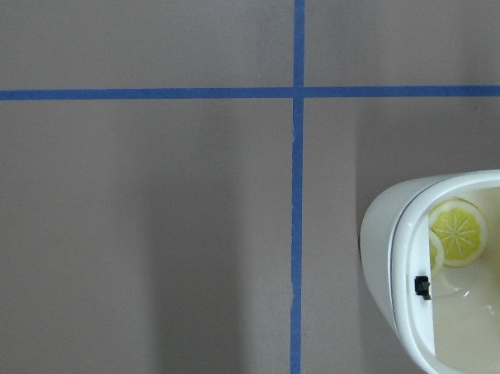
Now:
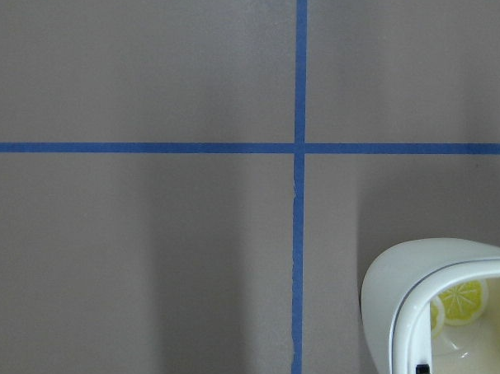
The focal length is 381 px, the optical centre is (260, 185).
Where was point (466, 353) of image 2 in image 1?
[465, 293]
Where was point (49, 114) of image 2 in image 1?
[48, 62]
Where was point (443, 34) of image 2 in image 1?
out of view
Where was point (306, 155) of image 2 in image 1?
[305, 99]
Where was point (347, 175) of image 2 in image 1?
[346, 118]
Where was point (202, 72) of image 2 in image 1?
[201, 18]
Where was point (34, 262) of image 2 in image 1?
[34, 209]
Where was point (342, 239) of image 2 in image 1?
[341, 182]
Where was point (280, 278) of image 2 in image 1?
[279, 222]
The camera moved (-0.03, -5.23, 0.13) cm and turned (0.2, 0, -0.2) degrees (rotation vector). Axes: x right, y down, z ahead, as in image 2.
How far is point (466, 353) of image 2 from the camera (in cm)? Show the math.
In image 1: (465, 293)
Lens distortion: small
With the camera's turn undone = (465, 293) rotated by (-0.2, 0, 0.2) degrees = (465, 295)
Shift in y = 295 - 353 = -58 px
Pixels from centre = 295 - 185 = 110 px
Depth = (focal length * move down - pixels from centre * move ahead) / shift = (381 * (-5.23) - 110 * 0.13) / (-58) = (-1992.63 - 14.3) / (-58) = -2006.93 / (-58) = 34.6 cm
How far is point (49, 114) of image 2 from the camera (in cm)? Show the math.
In image 1: (48, 62)
Lens distortion: small
With the camera's turn undone = (48, 62) rotated by (-0.2, 0, 0.2) degrees = (49, 63)
Shift in y = 63 - 114 = -51 px
Pixels from centre = 63 - 185 = -122 px
Depth = (focal length * move down - pixels from centre * move ahead) / shift = (381 * (-5.23) - (-122) * 0.13) / (-51) = (-1992.63 - (-15.86)) / (-51) = -1976.77 / (-51) = 38.8 cm
